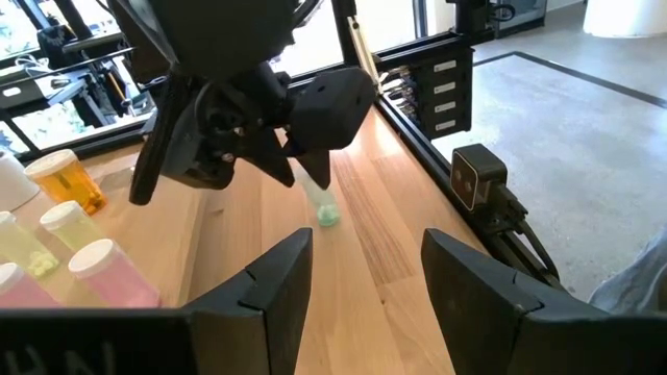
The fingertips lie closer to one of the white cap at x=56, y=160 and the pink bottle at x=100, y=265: the pink bottle.
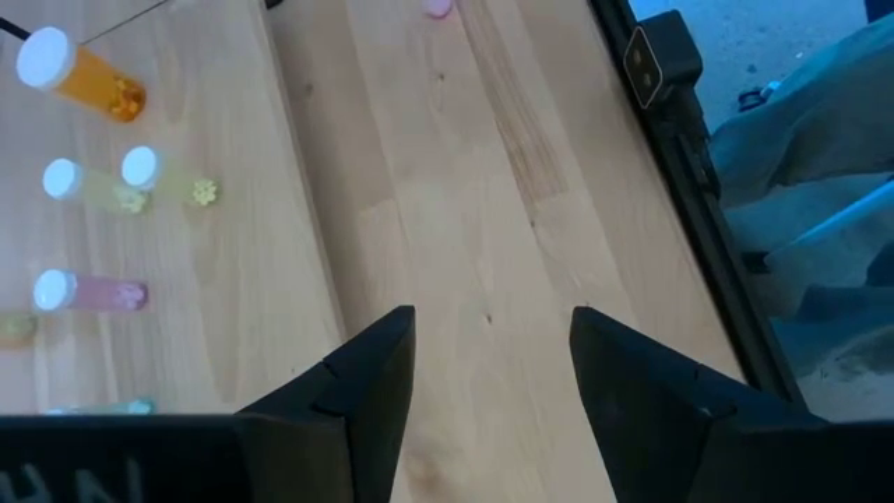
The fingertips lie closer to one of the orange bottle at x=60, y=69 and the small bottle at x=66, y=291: the small bottle.
